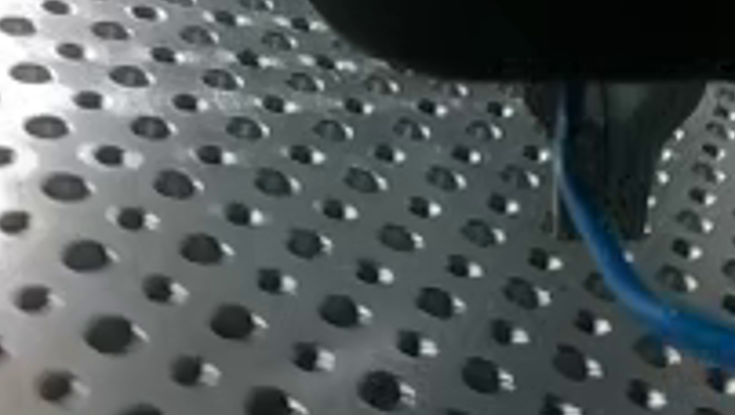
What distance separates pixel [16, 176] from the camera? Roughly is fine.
About 22 cm.

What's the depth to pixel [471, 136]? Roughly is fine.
About 27 cm.

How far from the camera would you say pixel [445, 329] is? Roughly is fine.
About 21 cm.

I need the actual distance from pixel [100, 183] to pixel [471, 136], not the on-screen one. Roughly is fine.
About 9 cm.

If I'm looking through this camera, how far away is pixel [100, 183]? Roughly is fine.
About 22 cm.

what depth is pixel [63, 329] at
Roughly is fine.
About 19 cm.

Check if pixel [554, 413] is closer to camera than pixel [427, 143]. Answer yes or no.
Yes.

